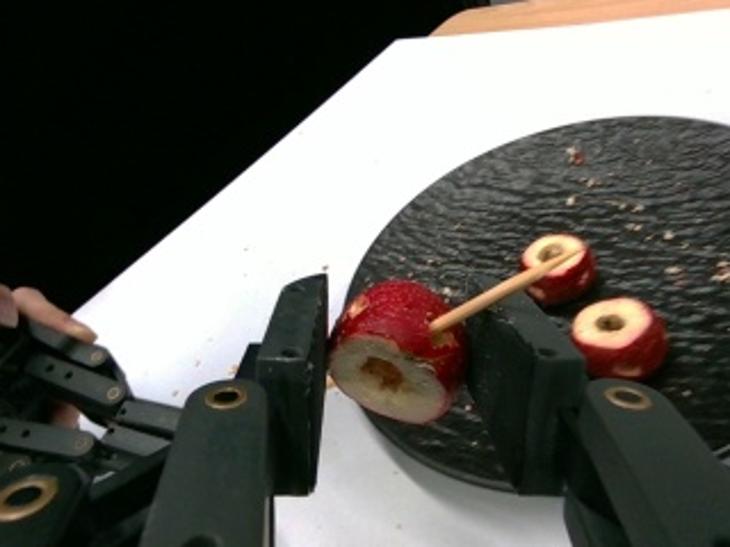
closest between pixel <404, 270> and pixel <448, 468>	pixel <448, 468>
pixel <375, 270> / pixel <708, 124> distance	17.5 cm
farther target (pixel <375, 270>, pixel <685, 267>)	pixel <375, 270>
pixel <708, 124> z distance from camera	23.0 cm
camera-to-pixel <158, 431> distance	19.3 cm
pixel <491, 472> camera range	17.2 cm
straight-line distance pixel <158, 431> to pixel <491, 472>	12.7 cm
